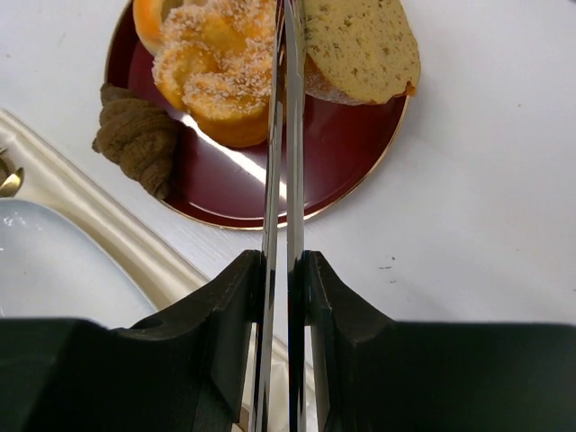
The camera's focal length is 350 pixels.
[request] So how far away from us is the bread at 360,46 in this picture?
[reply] ~0.211 m
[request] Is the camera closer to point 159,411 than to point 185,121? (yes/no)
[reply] yes
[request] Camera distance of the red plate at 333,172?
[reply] ~0.338 m
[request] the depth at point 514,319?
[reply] ~0.313 m
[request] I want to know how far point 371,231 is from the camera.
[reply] ~0.335 m
